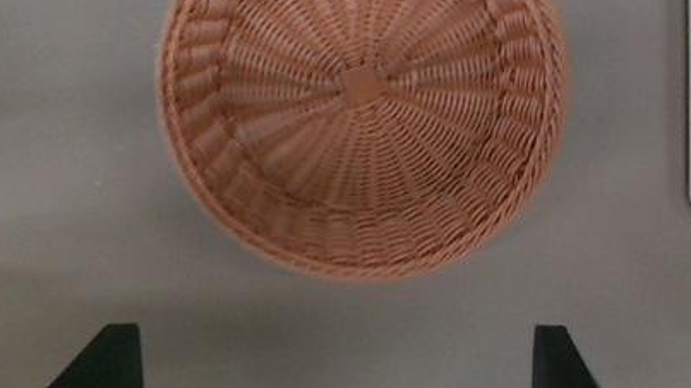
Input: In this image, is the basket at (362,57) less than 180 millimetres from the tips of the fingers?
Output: no
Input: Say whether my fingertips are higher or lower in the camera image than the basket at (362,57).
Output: lower
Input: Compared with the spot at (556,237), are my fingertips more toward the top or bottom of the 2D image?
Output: bottom
